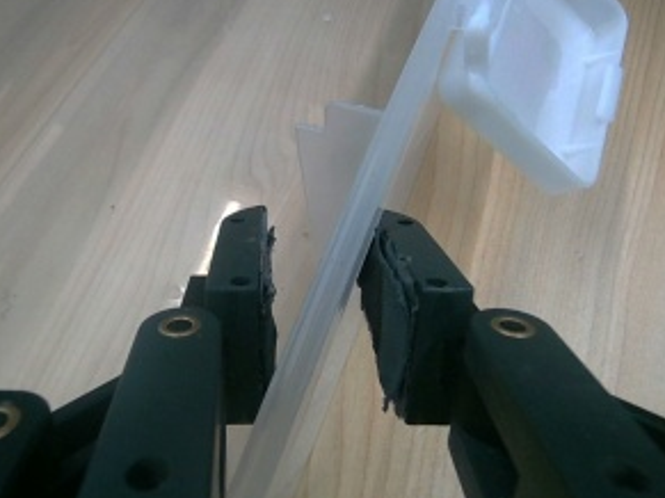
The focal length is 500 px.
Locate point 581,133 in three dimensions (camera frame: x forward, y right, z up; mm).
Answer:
(147, 69, 32)

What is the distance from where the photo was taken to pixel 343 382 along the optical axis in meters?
0.17

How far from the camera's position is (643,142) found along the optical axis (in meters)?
0.21

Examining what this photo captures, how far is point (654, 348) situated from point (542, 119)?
90 millimetres

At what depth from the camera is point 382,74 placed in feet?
0.78

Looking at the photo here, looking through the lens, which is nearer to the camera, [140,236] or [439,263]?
[439,263]

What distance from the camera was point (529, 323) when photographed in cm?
7.8

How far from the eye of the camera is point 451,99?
5.04 inches

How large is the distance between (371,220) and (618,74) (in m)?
0.11

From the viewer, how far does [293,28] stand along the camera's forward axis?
0.840 feet

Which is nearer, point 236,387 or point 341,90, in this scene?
point 236,387

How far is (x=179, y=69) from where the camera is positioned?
246 millimetres

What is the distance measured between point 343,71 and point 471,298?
18.4 cm

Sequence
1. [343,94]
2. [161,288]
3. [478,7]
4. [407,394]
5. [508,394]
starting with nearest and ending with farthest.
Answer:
[508,394] → [407,394] → [478,7] → [161,288] → [343,94]

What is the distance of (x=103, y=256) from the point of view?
0.645 ft

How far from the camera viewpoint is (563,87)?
0.15 m

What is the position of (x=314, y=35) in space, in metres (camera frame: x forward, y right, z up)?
(0.253, -0.010, 0.108)

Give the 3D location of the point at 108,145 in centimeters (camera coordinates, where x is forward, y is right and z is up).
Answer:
(22.5, -10.6, 4.9)

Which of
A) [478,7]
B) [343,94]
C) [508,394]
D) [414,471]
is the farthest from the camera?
[343,94]

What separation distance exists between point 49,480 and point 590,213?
0.20 metres

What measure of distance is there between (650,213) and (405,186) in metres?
0.09

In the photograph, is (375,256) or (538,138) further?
(538,138)

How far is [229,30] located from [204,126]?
2.58 inches
